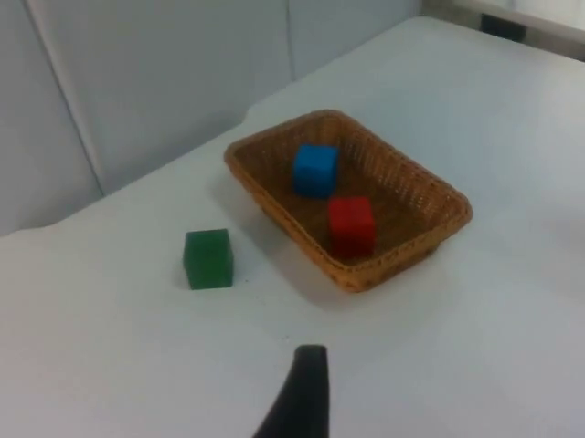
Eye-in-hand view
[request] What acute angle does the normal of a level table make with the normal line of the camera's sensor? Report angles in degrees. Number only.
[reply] 49
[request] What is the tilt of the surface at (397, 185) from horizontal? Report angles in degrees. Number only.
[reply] 73
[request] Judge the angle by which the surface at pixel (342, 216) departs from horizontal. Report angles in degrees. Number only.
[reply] 1
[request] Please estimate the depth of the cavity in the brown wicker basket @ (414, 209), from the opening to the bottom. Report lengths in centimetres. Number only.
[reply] 5.5
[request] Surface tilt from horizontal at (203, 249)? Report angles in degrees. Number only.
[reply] 1
